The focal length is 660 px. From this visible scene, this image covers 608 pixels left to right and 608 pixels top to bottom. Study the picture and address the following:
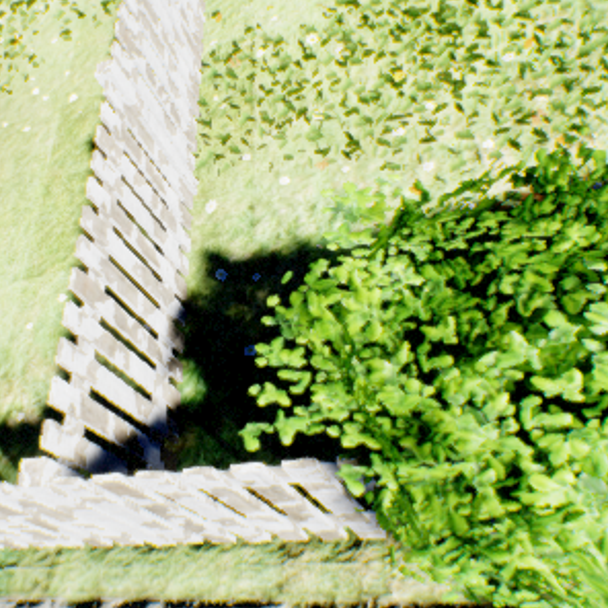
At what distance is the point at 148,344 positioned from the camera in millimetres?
3745

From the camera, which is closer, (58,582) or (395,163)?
(58,582)

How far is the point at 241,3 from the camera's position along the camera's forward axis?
5.88 meters

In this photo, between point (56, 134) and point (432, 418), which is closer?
point (432, 418)

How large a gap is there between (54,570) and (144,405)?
1122mm

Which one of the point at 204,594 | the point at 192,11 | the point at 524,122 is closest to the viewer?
the point at 204,594

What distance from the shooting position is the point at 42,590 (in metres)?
3.68

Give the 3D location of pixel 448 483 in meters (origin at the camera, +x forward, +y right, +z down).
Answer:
(1.86, 0.36, 0.46)

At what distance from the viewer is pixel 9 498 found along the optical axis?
2.79 metres

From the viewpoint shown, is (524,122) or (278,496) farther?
(524,122)

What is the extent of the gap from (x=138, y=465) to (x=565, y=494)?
2.89 m

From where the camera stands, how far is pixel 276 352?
2.11 m

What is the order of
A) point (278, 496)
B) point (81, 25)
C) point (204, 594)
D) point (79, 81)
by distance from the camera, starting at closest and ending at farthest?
point (278, 496)
point (204, 594)
point (79, 81)
point (81, 25)

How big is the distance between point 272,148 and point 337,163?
0.56 metres

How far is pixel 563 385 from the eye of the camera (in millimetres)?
1702

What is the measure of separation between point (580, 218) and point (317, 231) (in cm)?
249

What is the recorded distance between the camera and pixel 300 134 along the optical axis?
4852mm

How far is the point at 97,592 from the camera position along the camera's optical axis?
359cm

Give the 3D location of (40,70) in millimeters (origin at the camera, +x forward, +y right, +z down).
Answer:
(6429, -2804, -2483)

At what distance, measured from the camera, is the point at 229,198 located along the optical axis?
189 inches

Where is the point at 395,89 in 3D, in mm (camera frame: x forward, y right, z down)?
(4779, 620, -1553)

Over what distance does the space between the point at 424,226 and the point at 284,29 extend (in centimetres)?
390

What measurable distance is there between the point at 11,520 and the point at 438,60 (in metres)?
4.01
